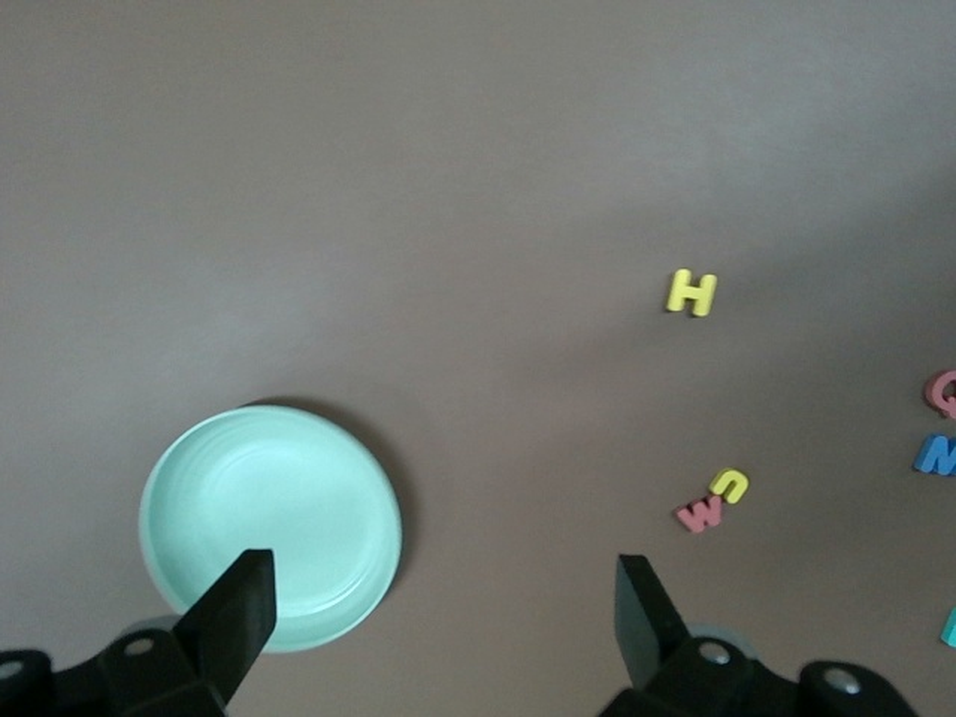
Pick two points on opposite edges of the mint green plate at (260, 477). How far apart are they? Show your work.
Real size ≈ 19.8 cm
Edge pixels: (153, 472), (391, 576)
Size in pixels = sqrt((391 - 153)^2 + (576 - 472)^2) = 260 px
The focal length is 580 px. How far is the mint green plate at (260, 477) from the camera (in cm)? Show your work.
Depth = focal length * real size / size in pixels = 580 * 19.8 / 260 = 44.2 cm
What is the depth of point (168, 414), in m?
0.46
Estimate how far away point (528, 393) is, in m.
0.45
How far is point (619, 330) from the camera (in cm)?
44.7
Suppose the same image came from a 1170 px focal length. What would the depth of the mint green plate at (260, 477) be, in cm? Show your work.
Depth = focal length * real size / size in pixels = 1170 * 19.8 / 260 = 89.1 cm
